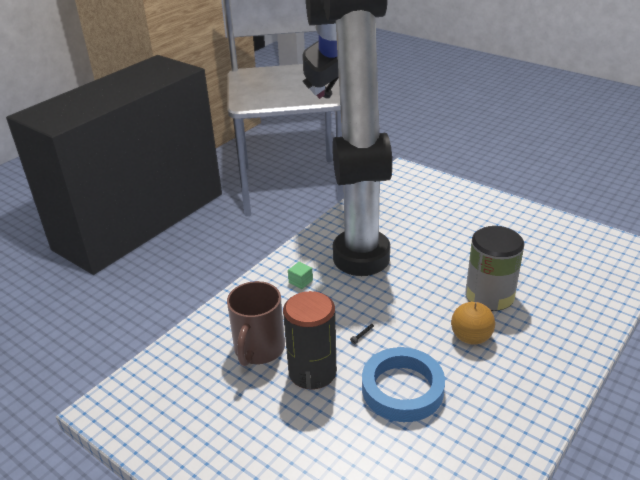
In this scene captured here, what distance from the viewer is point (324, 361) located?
2.850ft

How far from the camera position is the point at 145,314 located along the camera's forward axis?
2261mm

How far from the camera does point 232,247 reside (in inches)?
100.37

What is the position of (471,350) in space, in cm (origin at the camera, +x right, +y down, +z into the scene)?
(21.3, 15.5, 94.6)

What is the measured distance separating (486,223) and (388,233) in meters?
0.177

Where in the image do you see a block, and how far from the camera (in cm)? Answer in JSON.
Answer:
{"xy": [300, 275], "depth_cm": 104.8}

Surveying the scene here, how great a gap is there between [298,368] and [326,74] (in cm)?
54.3

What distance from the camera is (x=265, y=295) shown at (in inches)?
37.53

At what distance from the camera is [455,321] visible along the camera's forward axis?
0.937m

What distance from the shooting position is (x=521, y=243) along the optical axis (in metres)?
0.960

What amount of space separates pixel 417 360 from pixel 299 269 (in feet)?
0.832

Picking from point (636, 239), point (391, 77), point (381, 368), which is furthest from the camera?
point (391, 77)

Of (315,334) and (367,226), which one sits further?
(367,226)

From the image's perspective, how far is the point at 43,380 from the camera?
203.7cm

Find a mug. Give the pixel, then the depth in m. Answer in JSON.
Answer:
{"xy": [256, 328], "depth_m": 0.898}

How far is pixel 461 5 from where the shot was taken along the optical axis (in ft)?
13.144

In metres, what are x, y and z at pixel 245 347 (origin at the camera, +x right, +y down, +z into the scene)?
(-0.102, 0.147, 0.922)

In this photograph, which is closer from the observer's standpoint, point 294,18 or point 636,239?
point 636,239

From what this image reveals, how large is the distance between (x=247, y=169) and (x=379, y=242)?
1.992 meters
